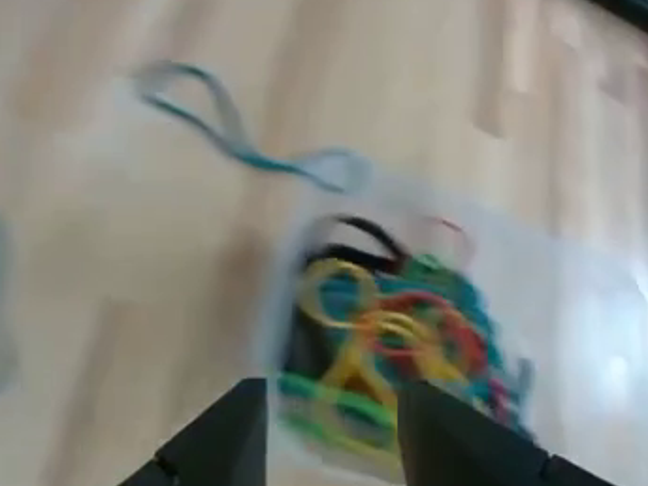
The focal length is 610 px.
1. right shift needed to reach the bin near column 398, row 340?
yes
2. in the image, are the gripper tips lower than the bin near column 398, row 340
Yes.
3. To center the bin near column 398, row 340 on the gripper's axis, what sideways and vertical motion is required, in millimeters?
Move 42 mm right and 60 mm down.
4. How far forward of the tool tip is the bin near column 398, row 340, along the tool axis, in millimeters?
I'd say 171 mm.
